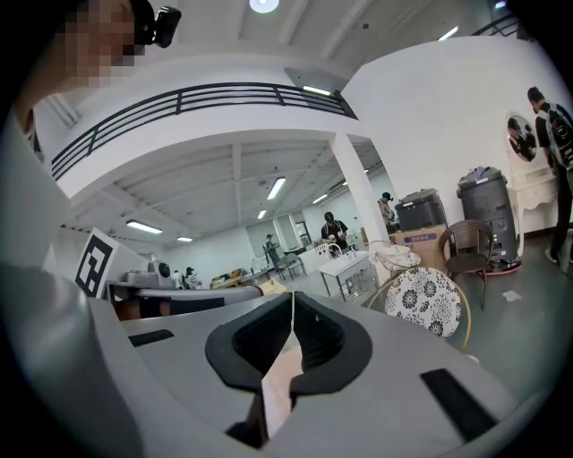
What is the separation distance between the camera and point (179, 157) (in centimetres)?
133.2

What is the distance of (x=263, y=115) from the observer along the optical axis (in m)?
1.293

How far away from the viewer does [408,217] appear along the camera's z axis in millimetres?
1327

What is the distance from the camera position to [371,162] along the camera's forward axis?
12.887 feet

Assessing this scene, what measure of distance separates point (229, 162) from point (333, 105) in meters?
2.398

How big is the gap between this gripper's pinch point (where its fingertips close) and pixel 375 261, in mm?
1426

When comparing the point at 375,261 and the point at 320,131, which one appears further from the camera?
the point at 320,131

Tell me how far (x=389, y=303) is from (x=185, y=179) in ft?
9.307

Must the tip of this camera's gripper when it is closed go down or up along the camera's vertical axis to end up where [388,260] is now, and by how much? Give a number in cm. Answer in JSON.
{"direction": "down", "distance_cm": 26.2}

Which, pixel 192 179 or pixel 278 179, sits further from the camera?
pixel 278 179

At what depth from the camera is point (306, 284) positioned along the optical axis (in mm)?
3445

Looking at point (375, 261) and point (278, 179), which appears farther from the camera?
point (278, 179)

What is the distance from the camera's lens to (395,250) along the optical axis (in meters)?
1.127

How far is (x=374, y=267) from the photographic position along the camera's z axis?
5.990ft

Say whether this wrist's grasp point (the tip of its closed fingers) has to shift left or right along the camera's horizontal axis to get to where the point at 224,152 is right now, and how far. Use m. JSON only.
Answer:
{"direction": "left", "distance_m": 0.936}

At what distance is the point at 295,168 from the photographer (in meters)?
3.065

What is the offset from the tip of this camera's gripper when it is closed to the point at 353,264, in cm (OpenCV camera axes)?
(83.1, 44.1, 155.4)

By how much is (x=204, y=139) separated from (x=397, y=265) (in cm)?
216.6

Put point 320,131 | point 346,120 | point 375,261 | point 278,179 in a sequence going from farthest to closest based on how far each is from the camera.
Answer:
point 278,179 → point 346,120 → point 320,131 → point 375,261

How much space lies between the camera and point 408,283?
527 millimetres

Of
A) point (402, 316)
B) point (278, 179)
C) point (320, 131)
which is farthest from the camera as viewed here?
point (278, 179)

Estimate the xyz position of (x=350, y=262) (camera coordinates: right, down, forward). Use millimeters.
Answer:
(793, 473, 1680)

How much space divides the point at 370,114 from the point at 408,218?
1982mm

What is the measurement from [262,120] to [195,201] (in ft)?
7.718

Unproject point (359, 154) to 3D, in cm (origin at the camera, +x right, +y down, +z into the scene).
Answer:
(184.1, -196.1, 314.4)

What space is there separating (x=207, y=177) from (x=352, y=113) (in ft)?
10.153

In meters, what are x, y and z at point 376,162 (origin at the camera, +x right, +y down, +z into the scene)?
(3.023, -2.294, 4.037)
